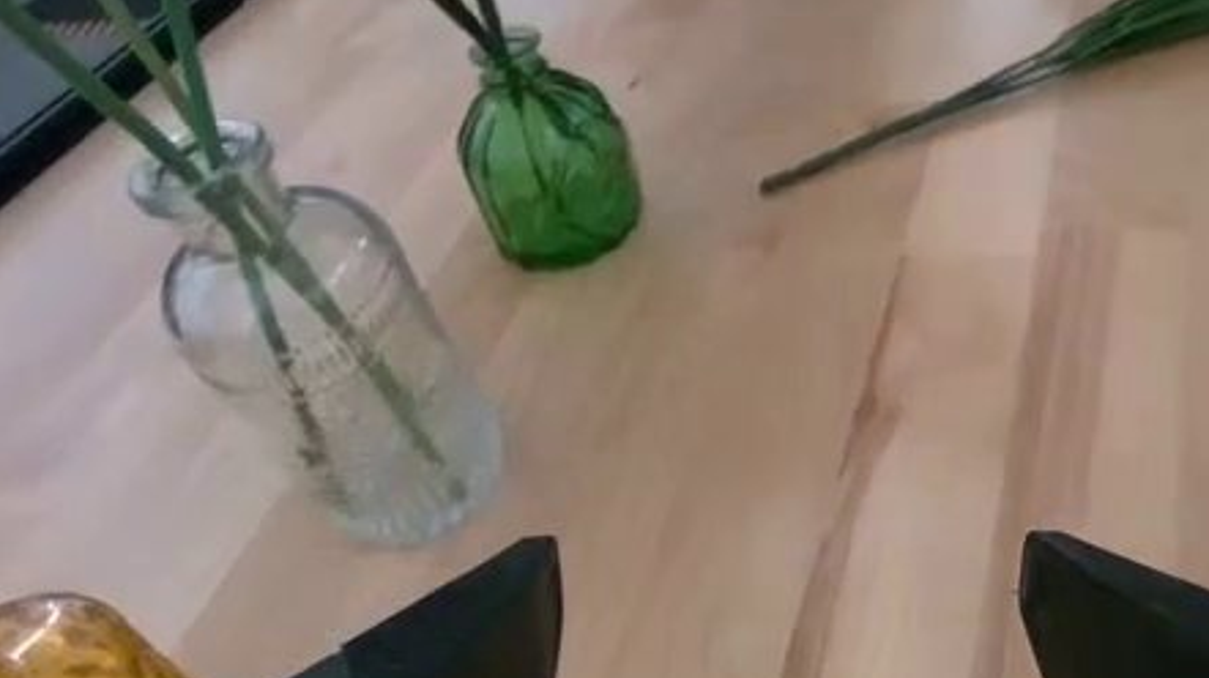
A grasp on the green vase requires a jaw opening of about 6 centimetres.
By my estimate, the green vase is 33 centimetres from the camera.
